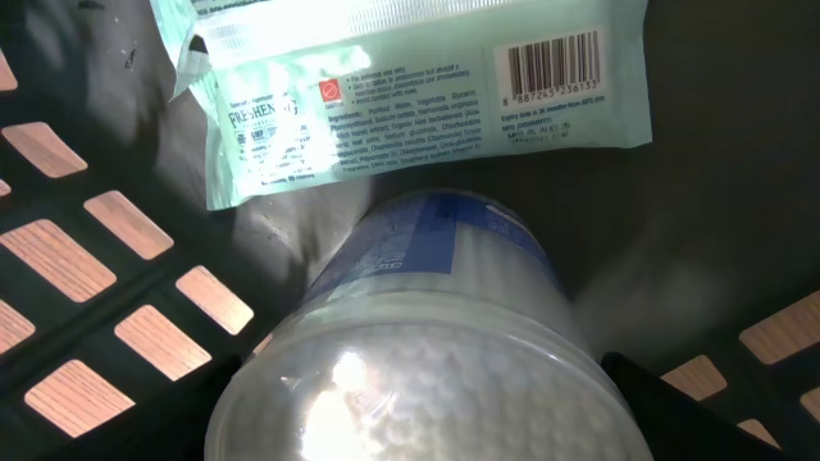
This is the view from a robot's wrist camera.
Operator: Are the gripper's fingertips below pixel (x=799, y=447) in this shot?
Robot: no
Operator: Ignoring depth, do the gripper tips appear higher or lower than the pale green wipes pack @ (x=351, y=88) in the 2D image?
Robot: lower
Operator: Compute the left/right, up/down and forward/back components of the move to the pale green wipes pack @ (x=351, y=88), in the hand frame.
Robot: 1.5 cm to the left / 5.8 cm up / 4.3 cm forward
